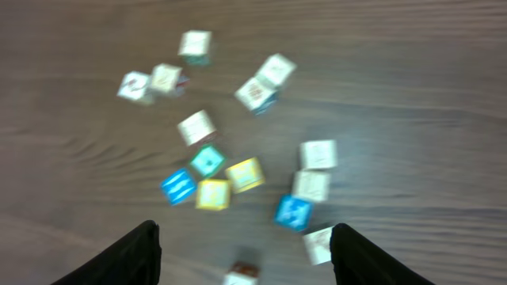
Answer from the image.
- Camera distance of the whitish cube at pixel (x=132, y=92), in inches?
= 12.6
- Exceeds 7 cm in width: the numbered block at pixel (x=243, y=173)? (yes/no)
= no
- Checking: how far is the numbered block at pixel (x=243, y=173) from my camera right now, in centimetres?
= 28.2
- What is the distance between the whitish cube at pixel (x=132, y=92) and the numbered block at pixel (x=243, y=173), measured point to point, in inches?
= 6.9
